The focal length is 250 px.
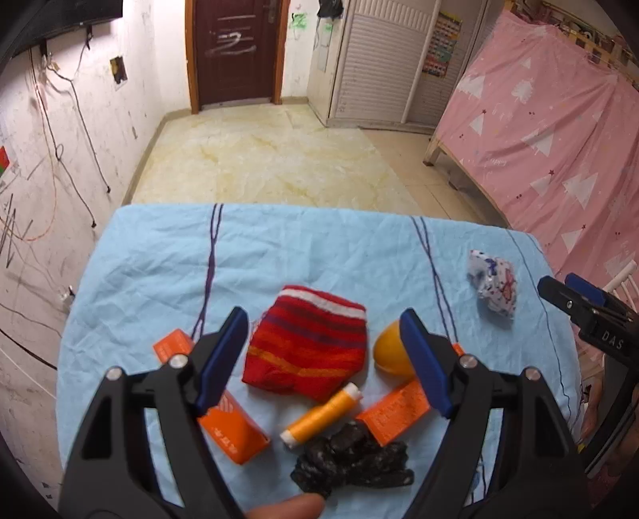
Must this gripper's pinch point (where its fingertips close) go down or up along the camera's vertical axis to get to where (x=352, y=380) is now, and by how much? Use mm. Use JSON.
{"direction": "down", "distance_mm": 54}

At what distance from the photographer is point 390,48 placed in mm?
1374

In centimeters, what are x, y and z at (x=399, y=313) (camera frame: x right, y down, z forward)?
(6.2, 4.9, 18.9)

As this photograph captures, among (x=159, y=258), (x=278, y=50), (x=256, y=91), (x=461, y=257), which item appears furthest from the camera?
(x=256, y=91)

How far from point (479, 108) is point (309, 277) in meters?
1.715

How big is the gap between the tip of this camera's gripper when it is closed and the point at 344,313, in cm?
3.5

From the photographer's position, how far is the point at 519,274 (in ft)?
0.771

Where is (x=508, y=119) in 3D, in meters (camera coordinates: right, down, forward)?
(1.124, -0.806, 1.007)

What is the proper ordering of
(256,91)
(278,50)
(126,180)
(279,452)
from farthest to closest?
(256,91), (278,50), (126,180), (279,452)

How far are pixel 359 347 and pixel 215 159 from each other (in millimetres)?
1676

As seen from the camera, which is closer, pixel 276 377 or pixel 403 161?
pixel 276 377

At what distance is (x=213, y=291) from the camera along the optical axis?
176 millimetres

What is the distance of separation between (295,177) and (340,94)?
35.30 inches

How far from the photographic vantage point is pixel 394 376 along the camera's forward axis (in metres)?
0.158

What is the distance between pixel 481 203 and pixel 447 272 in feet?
5.459

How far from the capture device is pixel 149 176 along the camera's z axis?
1.320 metres

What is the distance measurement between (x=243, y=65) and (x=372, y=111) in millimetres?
1278

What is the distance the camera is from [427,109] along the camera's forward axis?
198.4cm

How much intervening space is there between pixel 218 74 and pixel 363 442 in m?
2.563

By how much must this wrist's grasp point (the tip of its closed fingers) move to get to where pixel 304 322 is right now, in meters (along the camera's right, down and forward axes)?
(-0.012, 0.010, 0.023)

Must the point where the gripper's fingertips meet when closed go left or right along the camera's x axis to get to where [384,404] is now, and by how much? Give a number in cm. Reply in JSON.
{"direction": "right", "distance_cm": 3.8}

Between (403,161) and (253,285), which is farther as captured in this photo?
(403,161)

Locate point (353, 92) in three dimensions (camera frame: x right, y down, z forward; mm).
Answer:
(246, -1303, 1684)

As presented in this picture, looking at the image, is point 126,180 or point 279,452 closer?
point 279,452

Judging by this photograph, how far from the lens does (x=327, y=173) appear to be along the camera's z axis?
1.512 metres

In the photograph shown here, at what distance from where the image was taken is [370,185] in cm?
150.6

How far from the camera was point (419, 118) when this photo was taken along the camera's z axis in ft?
6.774
